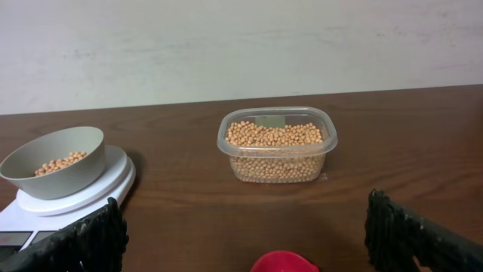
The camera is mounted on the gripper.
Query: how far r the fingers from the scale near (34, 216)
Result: about 34 centimeters
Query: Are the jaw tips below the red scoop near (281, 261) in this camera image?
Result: no
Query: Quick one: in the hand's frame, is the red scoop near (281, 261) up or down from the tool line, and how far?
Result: 12 centimeters down
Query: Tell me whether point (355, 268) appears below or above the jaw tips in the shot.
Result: below
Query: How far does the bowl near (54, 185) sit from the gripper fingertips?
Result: about 29 centimeters
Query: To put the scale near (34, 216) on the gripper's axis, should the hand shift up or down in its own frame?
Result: down
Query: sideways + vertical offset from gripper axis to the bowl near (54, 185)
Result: 22 centimeters left / 10 centimeters down
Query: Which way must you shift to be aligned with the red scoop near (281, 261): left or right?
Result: right
